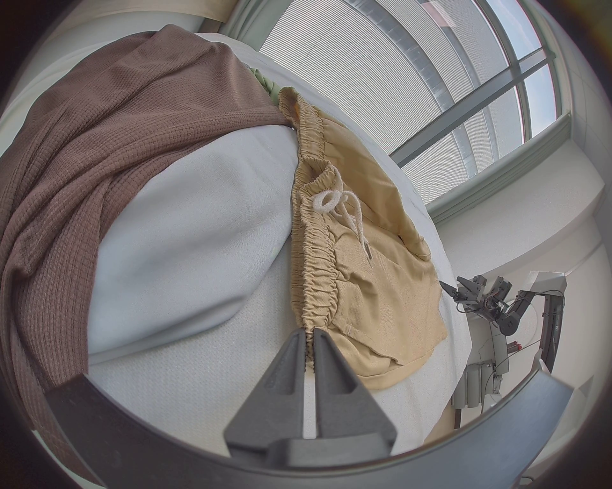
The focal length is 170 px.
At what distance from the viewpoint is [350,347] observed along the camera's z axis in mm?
106

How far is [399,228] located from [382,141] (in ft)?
4.460

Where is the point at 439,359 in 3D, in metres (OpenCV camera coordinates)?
(0.302, 0.260, 0.256)

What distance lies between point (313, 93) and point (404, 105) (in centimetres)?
90.2

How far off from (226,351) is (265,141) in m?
0.164

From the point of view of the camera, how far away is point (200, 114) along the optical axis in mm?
85

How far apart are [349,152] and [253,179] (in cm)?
12.9

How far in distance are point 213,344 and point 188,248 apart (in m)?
0.057

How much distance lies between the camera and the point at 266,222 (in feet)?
0.396

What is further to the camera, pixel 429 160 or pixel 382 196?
pixel 429 160

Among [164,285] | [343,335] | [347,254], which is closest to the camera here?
[164,285]

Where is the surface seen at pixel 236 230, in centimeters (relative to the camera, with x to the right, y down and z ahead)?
(-4.3, -0.8, 9.7)

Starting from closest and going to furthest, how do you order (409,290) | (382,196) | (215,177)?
1. (215,177)
2. (382,196)
3. (409,290)

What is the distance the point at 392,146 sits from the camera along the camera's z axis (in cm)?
123.7

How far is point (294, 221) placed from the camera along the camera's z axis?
5.46 inches

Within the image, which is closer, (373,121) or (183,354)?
(183,354)

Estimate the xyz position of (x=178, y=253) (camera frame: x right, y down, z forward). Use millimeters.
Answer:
(-62, 4, 68)

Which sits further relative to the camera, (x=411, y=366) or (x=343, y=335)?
(x=411, y=366)

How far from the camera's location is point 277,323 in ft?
0.359

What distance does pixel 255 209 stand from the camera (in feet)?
0.362

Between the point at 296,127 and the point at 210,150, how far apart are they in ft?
0.437

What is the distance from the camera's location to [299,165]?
0.160m

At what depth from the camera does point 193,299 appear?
7.0 cm
